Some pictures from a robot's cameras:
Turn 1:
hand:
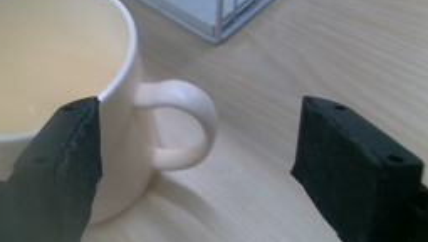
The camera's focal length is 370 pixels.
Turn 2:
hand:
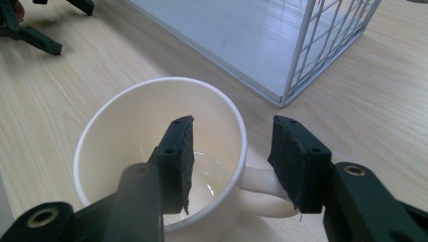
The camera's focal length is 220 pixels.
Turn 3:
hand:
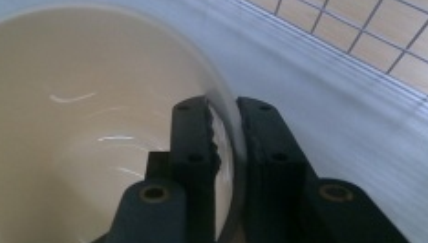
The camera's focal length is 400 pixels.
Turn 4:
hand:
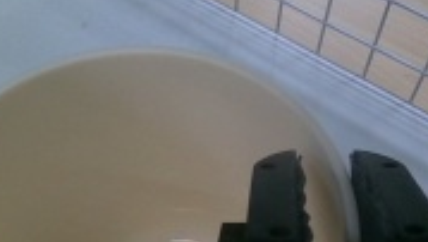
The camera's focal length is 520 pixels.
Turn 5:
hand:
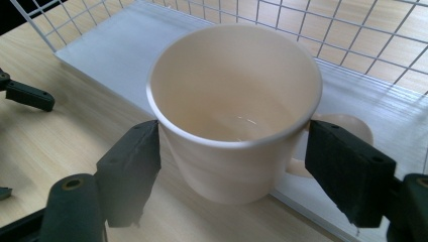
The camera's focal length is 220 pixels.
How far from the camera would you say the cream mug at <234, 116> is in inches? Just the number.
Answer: 7.2
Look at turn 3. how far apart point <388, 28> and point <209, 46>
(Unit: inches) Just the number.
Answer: 5.2
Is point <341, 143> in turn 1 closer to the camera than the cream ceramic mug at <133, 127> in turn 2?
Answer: Yes
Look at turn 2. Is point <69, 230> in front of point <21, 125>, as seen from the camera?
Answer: Yes
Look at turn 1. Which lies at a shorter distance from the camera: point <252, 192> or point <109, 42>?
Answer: point <109, 42>
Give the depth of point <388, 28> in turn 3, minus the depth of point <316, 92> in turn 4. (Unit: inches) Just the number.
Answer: 1.4
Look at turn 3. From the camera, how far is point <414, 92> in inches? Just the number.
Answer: 9.1
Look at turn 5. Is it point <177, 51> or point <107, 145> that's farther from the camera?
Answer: point <107, 145>
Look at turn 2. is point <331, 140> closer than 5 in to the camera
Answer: No
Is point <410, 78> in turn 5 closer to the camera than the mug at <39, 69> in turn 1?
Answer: No
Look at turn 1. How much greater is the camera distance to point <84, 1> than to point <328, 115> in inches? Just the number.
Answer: 2.3
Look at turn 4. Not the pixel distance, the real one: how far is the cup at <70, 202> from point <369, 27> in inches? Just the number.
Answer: 7.8
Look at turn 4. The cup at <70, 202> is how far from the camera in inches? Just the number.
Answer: 6.7
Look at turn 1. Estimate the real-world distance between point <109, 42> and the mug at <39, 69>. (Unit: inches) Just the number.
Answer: 1.6
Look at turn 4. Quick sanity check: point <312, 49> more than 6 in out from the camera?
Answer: Yes
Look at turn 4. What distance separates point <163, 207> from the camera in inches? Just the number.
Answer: 7.3
